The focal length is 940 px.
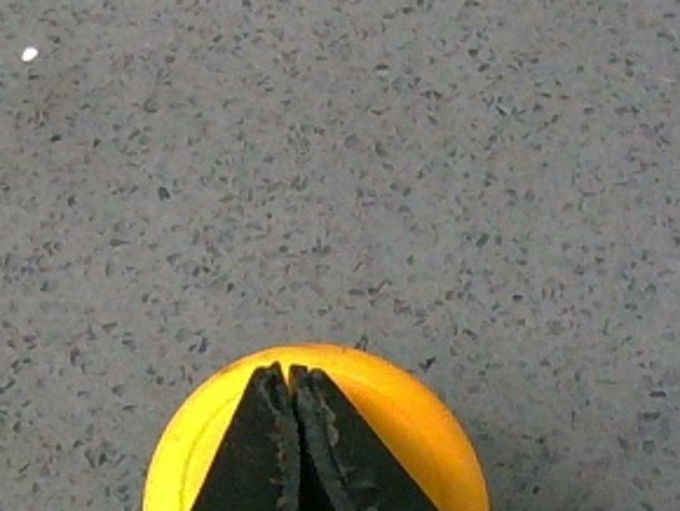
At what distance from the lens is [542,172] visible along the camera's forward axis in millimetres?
219

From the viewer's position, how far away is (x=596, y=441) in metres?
0.19

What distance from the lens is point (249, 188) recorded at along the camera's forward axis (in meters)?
0.22

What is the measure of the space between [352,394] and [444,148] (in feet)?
0.40

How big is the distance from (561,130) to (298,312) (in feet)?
0.25

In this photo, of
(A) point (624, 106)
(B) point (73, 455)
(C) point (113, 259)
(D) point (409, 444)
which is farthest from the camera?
(A) point (624, 106)

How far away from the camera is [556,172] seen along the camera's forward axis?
0.22 meters

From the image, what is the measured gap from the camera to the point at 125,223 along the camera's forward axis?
21.1cm

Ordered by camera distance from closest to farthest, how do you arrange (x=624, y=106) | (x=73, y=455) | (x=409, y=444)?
1. (x=409, y=444)
2. (x=73, y=455)
3. (x=624, y=106)

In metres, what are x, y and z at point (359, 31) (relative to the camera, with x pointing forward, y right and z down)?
(0.239, 0.005, -0.057)

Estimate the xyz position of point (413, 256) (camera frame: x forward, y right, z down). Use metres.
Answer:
(0.209, 0.015, 0.000)

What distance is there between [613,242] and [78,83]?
0.431 ft

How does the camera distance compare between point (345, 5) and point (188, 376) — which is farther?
point (345, 5)

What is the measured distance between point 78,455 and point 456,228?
0.09m

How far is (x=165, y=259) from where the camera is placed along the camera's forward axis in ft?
0.68

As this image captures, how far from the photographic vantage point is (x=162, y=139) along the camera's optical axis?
0.22 m

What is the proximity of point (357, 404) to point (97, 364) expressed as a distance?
3.93 inches

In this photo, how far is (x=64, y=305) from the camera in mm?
200

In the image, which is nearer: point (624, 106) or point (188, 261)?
point (188, 261)

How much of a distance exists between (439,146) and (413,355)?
0.05 metres

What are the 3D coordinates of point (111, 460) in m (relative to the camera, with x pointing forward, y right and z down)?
(0.185, -0.046, 0.041)

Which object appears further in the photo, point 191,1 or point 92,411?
point 191,1

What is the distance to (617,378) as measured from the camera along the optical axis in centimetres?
19.7
